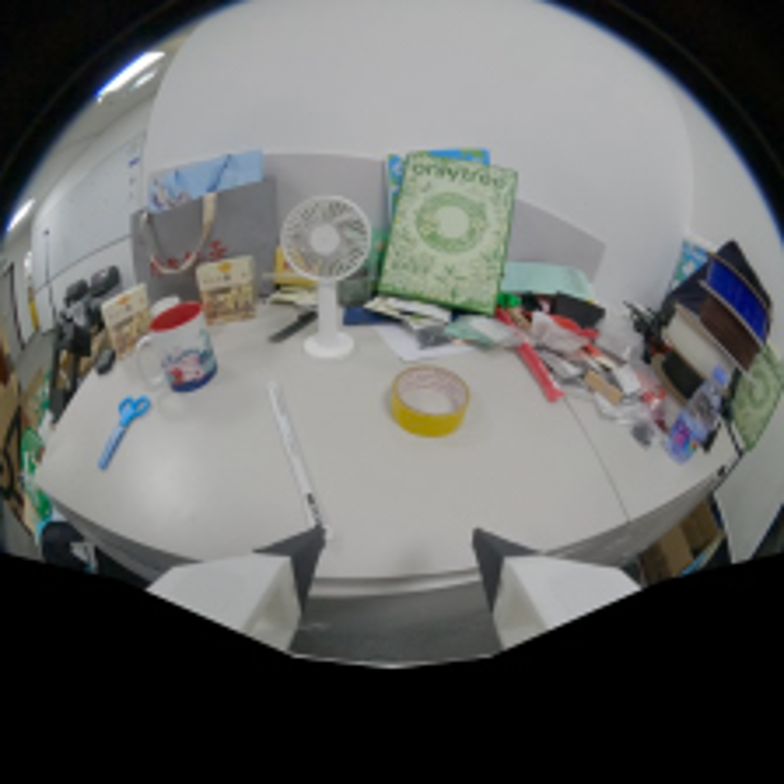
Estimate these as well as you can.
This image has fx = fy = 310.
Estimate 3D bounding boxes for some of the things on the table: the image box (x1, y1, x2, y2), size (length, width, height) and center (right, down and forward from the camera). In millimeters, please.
yellow tape roll: [392, 364, 469, 438]; [94, 84, 31]; [41, 8, 335] mm

